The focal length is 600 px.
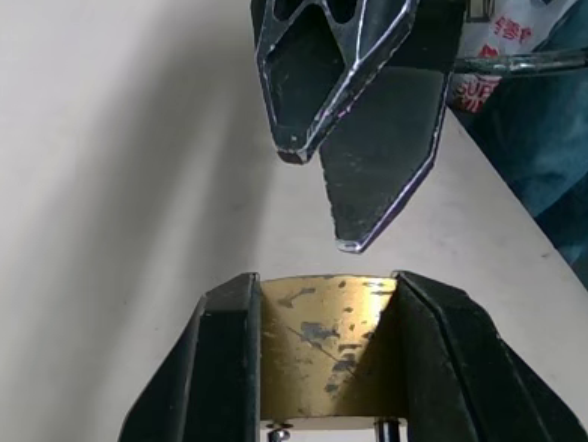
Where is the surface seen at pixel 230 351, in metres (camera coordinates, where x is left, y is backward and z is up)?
(0.008, -0.073, -0.016)

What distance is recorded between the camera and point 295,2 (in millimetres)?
101

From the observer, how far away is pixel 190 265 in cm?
23.3

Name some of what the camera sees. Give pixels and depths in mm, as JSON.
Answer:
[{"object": "small brass padlock", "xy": [328, 352], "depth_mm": 90}]

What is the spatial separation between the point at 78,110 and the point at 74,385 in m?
0.134

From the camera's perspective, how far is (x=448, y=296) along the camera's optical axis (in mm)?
85

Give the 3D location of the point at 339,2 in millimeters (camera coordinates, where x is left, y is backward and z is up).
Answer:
(-7, -93, 34)

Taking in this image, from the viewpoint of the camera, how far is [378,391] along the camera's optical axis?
0.291 ft

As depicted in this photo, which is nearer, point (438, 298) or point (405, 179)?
point (438, 298)

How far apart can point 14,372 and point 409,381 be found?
148 millimetres

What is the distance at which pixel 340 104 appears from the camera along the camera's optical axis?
0.303 feet

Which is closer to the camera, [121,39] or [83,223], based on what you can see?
[83,223]

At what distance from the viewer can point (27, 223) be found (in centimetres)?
22.3

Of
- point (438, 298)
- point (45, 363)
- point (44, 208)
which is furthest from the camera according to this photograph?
point (44, 208)

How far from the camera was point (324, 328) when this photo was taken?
0.091 meters

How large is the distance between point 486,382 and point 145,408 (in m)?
0.040

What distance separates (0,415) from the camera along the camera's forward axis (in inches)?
6.90

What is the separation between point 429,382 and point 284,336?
0.024m
